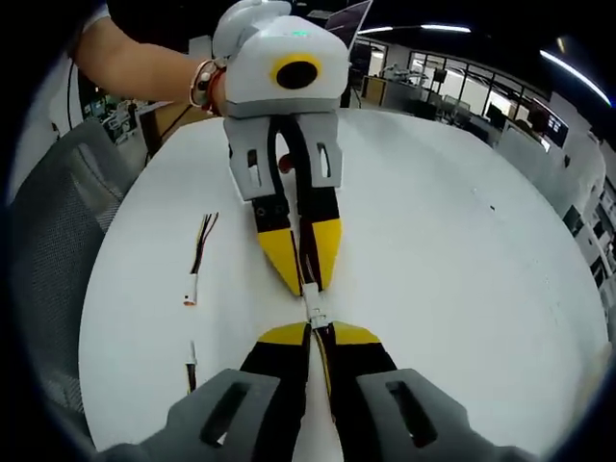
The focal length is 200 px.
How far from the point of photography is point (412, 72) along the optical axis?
3254 mm

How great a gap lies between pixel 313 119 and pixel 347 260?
113 mm

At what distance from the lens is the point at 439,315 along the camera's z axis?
5.22 inches

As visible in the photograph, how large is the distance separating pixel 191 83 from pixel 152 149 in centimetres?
200.8

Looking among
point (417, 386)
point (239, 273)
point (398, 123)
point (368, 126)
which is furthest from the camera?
point (398, 123)

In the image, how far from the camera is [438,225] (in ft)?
0.67

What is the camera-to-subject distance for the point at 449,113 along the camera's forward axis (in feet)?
11.00

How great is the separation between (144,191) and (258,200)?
0.25 m

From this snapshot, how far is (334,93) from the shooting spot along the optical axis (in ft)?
0.35

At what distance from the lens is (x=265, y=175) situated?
0.12m

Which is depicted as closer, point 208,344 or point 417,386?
point 417,386

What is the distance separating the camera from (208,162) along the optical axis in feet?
0.90

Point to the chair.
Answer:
(43, 250)

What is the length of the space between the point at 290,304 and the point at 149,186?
286mm

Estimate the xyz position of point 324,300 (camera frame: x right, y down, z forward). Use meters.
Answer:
(0.007, 0.047, 0.141)

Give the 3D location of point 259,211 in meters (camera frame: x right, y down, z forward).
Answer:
(-0.034, -0.014, 0.121)

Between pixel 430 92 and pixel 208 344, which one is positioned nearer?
pixel 208 344

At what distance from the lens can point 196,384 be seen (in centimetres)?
9.0
